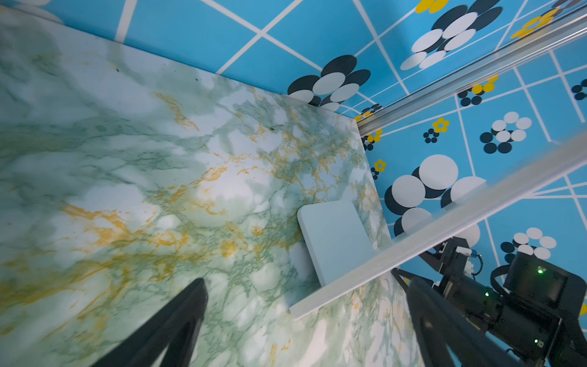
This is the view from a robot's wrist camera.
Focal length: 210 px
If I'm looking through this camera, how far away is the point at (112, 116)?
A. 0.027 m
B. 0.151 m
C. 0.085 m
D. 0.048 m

B

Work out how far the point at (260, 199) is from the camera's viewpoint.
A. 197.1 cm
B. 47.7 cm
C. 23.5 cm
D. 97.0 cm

C

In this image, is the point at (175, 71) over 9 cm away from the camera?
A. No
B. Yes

B

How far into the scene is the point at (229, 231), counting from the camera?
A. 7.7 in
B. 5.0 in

A

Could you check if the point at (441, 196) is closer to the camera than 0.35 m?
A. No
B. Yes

A

